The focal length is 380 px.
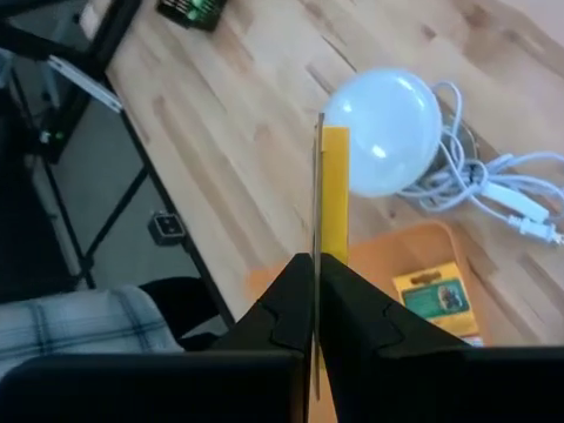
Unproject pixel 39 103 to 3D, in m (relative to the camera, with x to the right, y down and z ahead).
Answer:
(-1.915, -0.849, 3.013)

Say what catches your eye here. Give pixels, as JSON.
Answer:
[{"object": "coiled cable", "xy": [503, 187]}]

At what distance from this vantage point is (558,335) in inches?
13.41

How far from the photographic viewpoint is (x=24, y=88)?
3.18m

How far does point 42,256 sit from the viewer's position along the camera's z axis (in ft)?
8.42

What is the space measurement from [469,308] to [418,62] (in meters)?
0.27

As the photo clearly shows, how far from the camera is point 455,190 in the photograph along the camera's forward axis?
359 millimetres

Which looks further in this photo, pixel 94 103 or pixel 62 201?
pixel 62 201

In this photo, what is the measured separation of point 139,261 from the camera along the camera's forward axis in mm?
2201

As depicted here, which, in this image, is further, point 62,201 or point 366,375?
point 62,201

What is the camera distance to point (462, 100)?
0.40 metres

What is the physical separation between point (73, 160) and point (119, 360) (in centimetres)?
311.0

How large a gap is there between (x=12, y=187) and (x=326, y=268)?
3.31 metres

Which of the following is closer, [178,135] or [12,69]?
[178,135]

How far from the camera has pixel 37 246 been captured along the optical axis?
8.501 ft

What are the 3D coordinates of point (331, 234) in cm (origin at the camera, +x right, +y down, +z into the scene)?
(1.4, 0.7, 11.2)

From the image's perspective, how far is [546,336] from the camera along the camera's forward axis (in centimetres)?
34.6

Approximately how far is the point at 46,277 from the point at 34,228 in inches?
15.98
